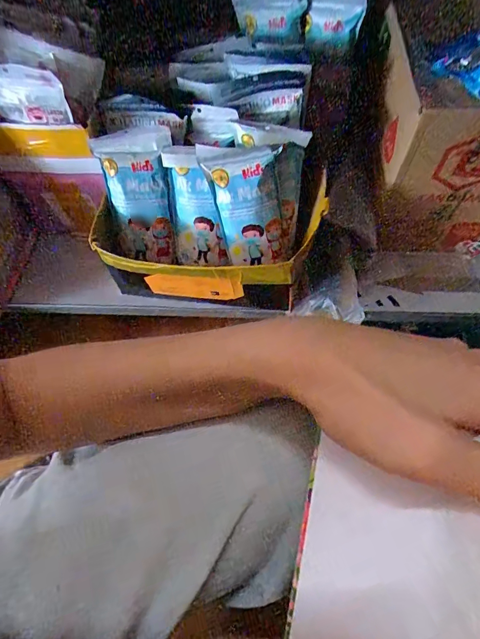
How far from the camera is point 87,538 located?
0.815 feet

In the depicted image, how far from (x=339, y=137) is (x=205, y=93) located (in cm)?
19.9

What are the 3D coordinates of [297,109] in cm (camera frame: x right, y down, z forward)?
(7.4, -27.0, 50.8)

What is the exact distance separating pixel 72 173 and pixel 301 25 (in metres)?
0.396

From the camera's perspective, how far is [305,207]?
1.796ft

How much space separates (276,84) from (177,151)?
147mm

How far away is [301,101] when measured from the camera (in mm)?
504

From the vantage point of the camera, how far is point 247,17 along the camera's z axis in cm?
56.3

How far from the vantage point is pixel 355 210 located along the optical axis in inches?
22.20

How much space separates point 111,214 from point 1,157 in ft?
0.572

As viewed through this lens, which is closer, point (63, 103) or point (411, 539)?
point (411, 539)

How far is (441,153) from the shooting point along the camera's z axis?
498 mm

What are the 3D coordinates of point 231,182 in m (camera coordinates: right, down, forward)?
(-0.011, -0.173, 0.499)

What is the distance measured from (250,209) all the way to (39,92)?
0.924 ft

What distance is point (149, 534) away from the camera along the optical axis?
0.226 meters

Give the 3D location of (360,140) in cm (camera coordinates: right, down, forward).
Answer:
(16.2, -24.1, 53.0)

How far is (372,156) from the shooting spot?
53.8cm

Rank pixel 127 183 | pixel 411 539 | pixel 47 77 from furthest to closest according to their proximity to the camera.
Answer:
pixel 127 183
pixel 47 77
pixel 411 539

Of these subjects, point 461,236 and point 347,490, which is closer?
point 347,490

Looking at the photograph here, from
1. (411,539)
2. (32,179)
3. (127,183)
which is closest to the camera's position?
(411,539)

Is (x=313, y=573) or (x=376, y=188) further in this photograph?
(x=376, y=188)

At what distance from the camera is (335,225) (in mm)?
576

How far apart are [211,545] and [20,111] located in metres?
0.535
